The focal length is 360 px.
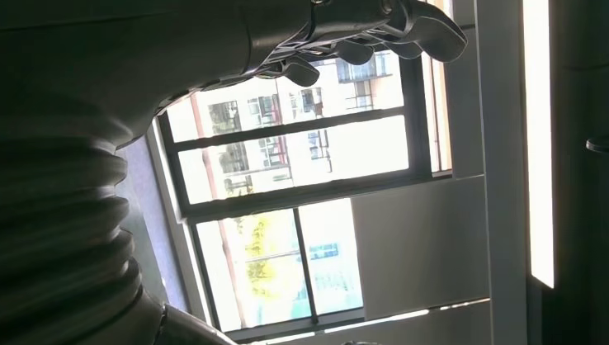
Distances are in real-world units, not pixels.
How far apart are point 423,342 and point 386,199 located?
134.4 centimetres

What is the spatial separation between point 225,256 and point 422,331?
1850 millimetres

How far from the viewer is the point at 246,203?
118.81 inches

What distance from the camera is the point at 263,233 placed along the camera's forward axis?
10.275 ft

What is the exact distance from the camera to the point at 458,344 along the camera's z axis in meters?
3.112

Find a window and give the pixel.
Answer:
[285, 197]

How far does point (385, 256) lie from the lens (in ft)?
9.831

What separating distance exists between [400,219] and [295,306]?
1240mm

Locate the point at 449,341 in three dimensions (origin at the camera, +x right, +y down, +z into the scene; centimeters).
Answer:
(128.2, 149.5, 310.6)

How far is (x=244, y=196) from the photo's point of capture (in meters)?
3.012

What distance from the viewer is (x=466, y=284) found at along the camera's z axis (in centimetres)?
304.3

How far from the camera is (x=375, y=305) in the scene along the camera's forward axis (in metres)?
3.054

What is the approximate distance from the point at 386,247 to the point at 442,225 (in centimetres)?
50.2

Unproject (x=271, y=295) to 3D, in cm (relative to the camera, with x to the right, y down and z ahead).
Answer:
(-30.3, 111.3, 321.7)

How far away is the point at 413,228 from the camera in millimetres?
2966
